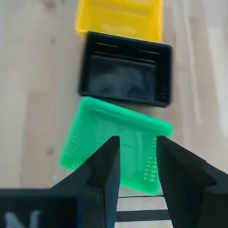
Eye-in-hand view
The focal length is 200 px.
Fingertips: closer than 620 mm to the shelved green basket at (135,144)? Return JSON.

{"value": true}

